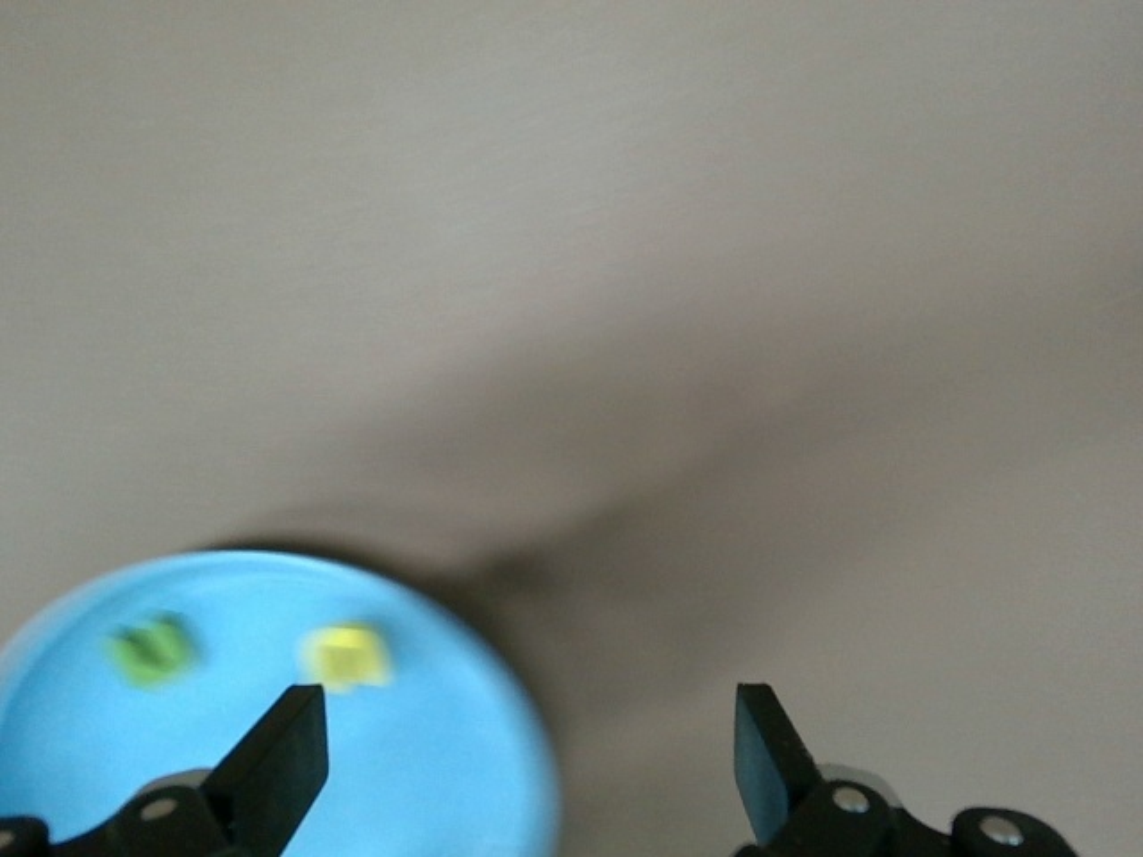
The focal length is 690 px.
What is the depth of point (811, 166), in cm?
23.3
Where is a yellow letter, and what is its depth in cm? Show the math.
Pixel: (345, 656)
Edges: (307, 664), (386, 649)
Span in pixels = sqrt((386 - 307)^2 + (664 - 649)^2) = 80 px
Actual span ≈ 3.0 cm
Distance from the camera = focal length * actual span / span in pixels = 690 * 3.0 / 80 = 25.9 cm
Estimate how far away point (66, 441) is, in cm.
24.2
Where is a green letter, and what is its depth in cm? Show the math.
Pixel: (150, 648)
Edges: (118, 668), (188, 633)
Span in pixels = sqrt((188 - 118)^2 + (668 - 633)^2) = 78 px
Actual span ≈ 2.7 cm
Distance from the camera = focal length * actual span / span in pixels = 690 * 2.7 / 78 = 23.9 cm
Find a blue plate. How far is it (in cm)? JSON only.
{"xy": [429, 768], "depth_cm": 26.5}
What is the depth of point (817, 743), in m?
0.279
